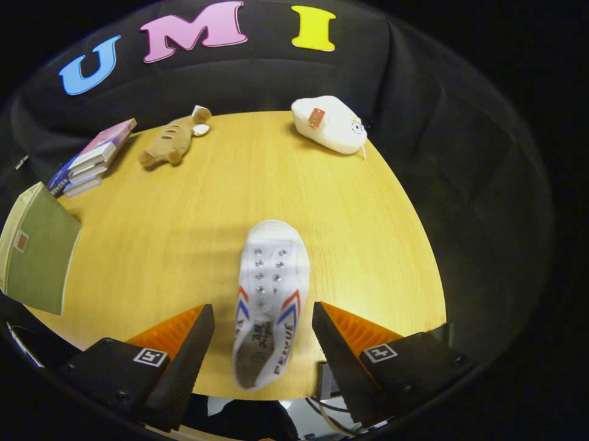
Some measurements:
farther target (the round wooden table at (161, 245), the white plush toy at (329, 124)) - the white plush toy
the spot at pixel (257, 175) distance to camera - 384 mm
farther item, the brown plush toy at (173, 143) vs the white canvas shoe at (267, 294) - the brown plush toy
closer to viewer the spot at pixel (216, 350) vs the spot at pixel (375, 300) - the spot at pixel (216, 350)
the spot at pixel (228, 302) depth (from camera) - 228 mm
the white canvas shoe at (267, 294) to the spot at pixel (216, 350) dist - 114 mm
the spot at pixel (137, 283) depth - 221 mm
